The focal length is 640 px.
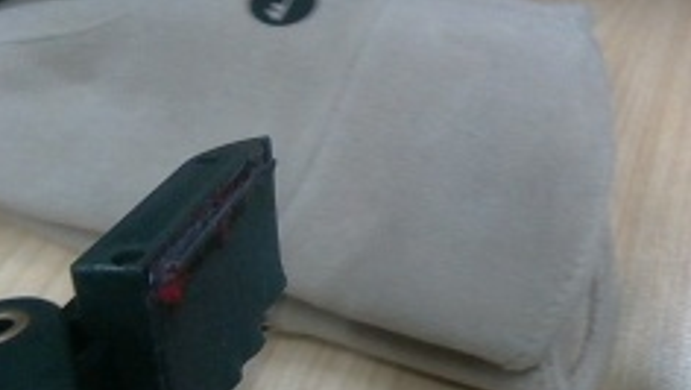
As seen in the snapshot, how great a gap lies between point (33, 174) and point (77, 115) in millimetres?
15

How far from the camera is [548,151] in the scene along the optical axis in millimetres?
127

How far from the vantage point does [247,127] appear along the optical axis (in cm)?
13.6

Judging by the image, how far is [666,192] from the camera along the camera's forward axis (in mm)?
134

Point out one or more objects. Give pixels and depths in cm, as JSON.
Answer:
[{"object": "glove", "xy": [417, 127], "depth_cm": 12.9}]

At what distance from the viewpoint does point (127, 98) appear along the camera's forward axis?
0.485 feet

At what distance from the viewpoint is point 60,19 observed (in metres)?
0.153

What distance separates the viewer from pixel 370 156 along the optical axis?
4.99 inches

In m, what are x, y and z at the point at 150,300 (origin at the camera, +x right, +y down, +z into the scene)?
(-0.019, 0.010, 0.067)

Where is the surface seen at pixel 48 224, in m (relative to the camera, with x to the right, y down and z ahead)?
(-0.062, 0.006, 0.147)

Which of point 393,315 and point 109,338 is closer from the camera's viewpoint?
point 109,338

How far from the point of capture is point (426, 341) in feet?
0.403

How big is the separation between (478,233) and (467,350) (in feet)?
0.072

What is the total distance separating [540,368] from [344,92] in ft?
0.218

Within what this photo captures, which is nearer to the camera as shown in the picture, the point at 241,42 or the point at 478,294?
the point at 478,294

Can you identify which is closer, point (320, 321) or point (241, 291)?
point (241, 291)

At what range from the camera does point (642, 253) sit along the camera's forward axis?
0.415 ft
